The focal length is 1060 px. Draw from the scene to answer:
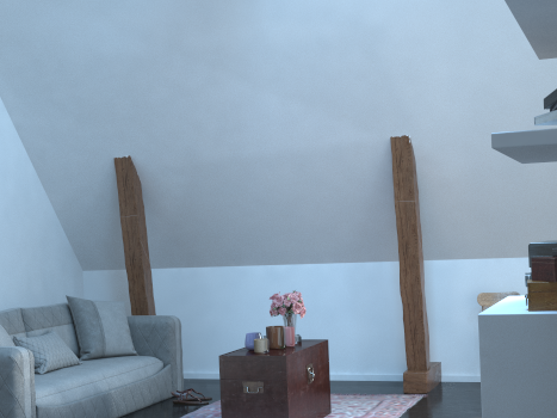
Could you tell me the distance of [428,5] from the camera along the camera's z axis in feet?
22.8

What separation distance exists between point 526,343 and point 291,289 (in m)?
5.46

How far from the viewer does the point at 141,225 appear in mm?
8443

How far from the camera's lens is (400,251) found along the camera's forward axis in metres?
7.79

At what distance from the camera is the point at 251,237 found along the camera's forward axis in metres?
8.63

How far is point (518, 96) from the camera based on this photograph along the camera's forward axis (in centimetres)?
725

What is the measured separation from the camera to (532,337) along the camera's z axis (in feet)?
10.8

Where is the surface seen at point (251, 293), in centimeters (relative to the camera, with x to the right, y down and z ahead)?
(-23, 70, 884)

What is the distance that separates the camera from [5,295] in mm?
8129

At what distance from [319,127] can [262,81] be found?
21.1 inches

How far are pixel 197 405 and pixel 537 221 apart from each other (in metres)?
2.83

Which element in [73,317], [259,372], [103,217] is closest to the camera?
[259,372]

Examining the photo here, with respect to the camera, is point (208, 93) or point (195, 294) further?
point (195, 294)

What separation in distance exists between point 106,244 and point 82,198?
51 centimetres

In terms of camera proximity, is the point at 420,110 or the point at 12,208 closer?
the point at 420,110

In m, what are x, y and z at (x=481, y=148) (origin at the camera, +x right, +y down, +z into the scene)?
(1.43, -0.42, 7.59)

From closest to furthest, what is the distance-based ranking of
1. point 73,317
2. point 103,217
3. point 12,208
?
point 73,317 < point 12,208 < point 103,217

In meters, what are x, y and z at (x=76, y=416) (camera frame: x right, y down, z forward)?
(-1.26, 1.30, 6.53)

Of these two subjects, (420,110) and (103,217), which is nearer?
(420,110)

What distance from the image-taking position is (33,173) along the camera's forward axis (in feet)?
28.3

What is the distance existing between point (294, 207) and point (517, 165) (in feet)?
5.70

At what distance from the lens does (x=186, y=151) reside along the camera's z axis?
26.8 ft

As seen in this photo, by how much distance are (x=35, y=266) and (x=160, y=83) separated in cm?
196
